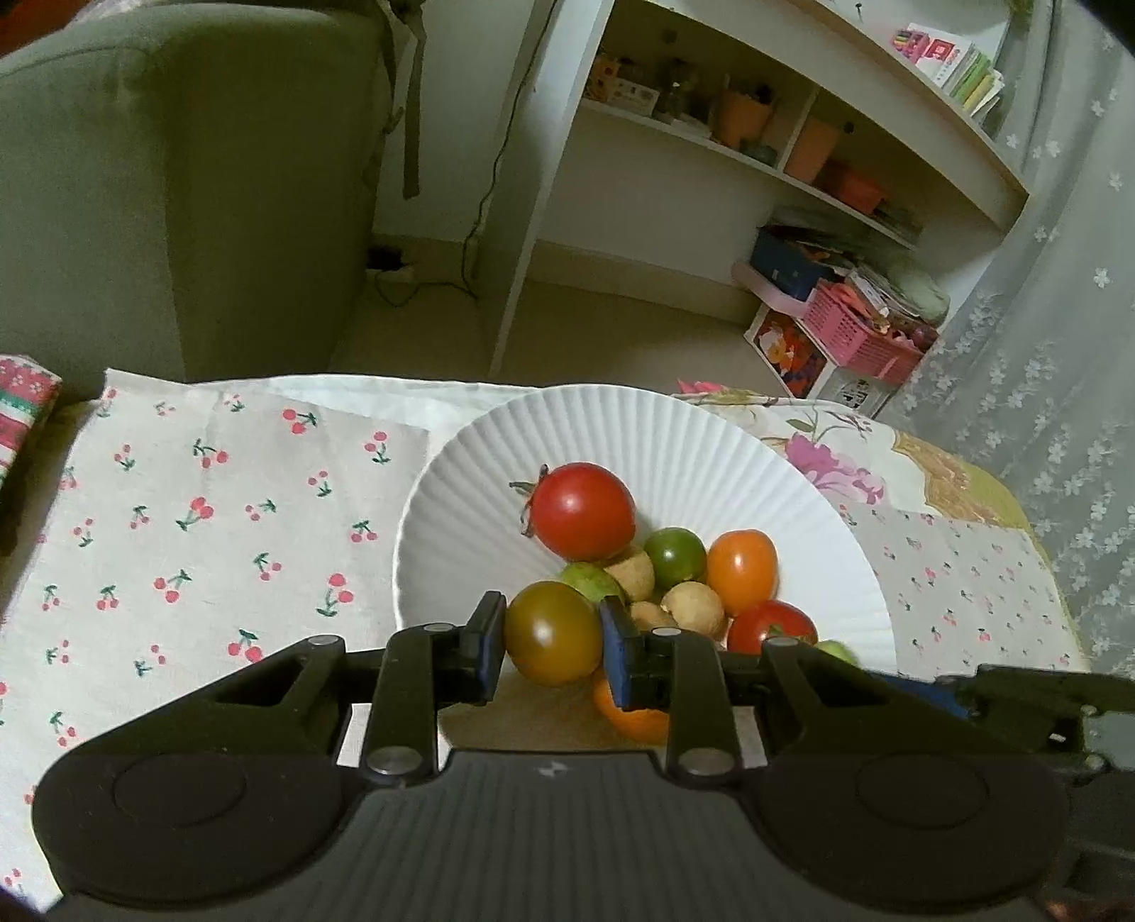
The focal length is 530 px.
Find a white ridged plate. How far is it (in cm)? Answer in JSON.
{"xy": [639, 440], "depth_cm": 25.0}
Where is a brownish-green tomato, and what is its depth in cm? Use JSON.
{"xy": [554, 632], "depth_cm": 13.5}
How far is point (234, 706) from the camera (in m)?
0.067
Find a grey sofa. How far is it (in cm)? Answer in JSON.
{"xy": [178, 178], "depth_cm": 15.1}
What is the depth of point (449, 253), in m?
0.994
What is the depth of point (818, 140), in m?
0.788
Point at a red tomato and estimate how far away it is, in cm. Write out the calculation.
Position in the image: (582, 511)
Edges: (564, 464), (591, 562)
Size in the image = √((591 − 564)² + (562 − 464)²) = 102 px
Real size ≈ 3.7 cm
Distance = focal length × real size / size in the image = 530 × 3.7 / 102 = 19.2 cm
